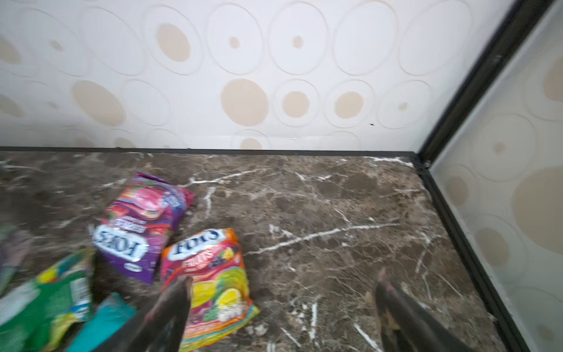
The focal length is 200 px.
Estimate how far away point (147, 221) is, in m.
0.326
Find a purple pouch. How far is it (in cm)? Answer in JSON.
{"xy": [132, 235], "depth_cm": 31.0}
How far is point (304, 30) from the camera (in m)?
0.329
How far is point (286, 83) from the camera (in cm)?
39.4
